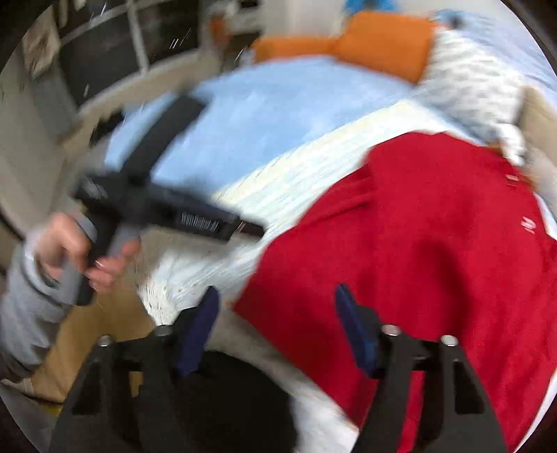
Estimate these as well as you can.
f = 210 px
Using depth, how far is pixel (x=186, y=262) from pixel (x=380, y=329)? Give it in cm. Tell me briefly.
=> About 22.3 cm, straight-line.
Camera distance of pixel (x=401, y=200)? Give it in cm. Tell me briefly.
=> Looks like 26.4 cm.
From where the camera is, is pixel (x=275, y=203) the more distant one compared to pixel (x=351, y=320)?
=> yes
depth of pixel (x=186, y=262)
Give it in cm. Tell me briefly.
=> Approximately 23.6 cm.
